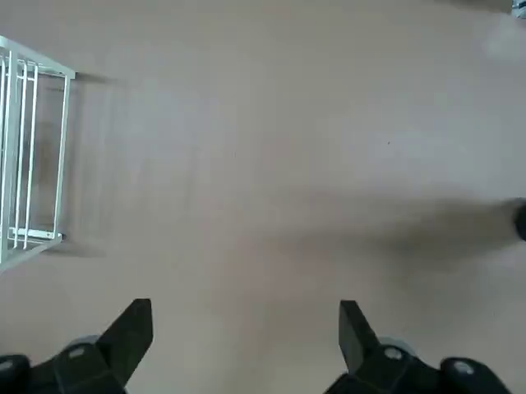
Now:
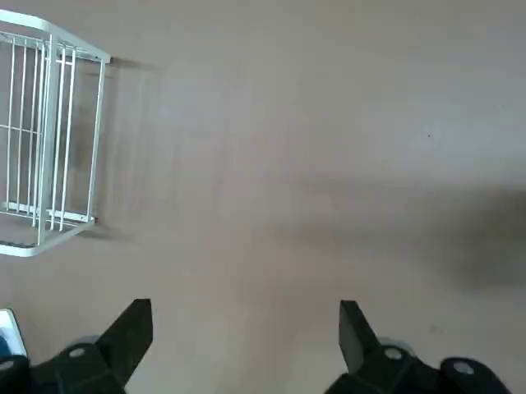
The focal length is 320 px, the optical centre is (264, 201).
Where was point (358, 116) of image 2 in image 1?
[322, 127]
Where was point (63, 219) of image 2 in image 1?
[28, 237]
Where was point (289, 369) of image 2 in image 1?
[266, 377]
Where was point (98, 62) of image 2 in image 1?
[62, 78]
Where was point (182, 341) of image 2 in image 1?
[156, 355]
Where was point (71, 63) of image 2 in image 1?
[34, 79]
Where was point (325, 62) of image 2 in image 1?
[288, 76]
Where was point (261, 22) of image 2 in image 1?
[225, 38]
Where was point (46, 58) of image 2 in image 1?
[7, 74]
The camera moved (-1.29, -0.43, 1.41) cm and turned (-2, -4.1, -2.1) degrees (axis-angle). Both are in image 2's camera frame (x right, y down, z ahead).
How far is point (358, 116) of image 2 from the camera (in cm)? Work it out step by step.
Same point in image 1: (322, 127)
Lens distortion: small
Without the rotation = (322, 127) rotated by (2, 4.1, 2.1) degrees = (350, 116)
Disparity in x = 350 - 358 = -8 px, too small to triangulate
Estimated depth ≈ 58.1 cm
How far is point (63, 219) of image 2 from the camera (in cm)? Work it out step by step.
Same point in image 1: (28, 237)
Lens distortion: small
Without the rotation = (28, 237) rotated by (2, 4.1, 2.1) degrees = (61, 216)
Disparity in y = 216 - 219 = -3 px, too small to triangulate
Estimated depth ≈ 61.1 cm
